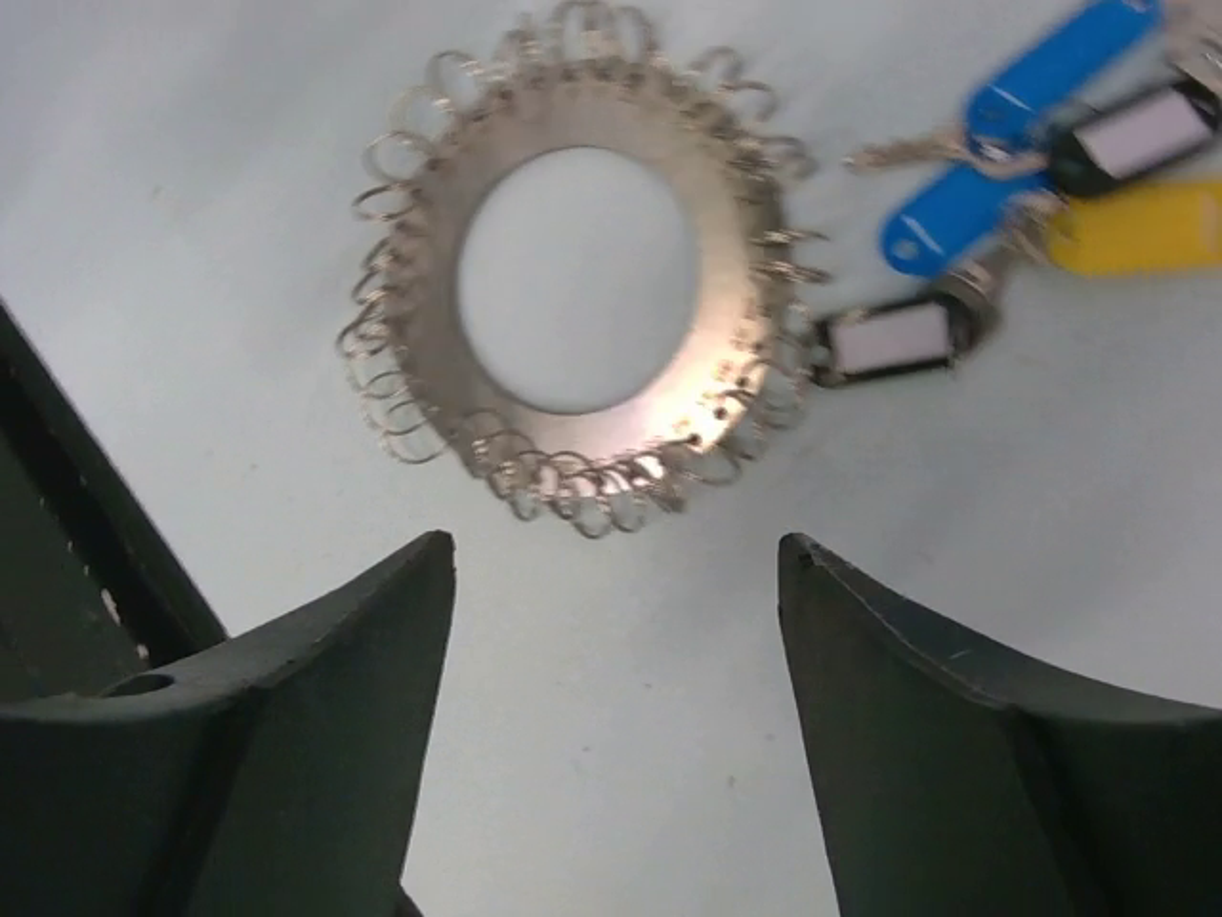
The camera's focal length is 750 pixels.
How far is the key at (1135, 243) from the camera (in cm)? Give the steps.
Real size ≈ 2.2 cm
Opposite edges: (1130, 189), (1138, 274)
Size in the image = √((1138 - 1130)² + (274 - 189)²) = 85 px
Depth = focal length · real size / size in the image = 750 · 2.2 / 85 = 19.4 cm
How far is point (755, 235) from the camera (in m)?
0.225
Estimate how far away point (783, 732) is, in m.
0.232
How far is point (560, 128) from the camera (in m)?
0.242
